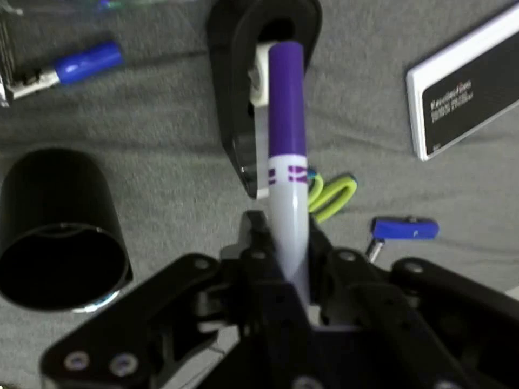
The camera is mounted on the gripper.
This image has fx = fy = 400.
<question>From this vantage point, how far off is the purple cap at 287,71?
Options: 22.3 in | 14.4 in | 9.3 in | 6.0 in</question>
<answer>6.0 in</answer>
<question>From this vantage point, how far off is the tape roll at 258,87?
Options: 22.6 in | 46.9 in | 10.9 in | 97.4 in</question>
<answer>10.9 in</answer>
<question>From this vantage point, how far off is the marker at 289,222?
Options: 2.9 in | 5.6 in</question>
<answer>5.6 in</answer>
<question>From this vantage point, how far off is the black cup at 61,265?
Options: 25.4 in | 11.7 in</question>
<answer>11.7 in</answer>
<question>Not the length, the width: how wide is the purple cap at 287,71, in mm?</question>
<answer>13 mm</answer>
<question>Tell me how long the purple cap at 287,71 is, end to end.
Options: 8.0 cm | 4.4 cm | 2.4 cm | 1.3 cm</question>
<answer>4.4 cm</answer>
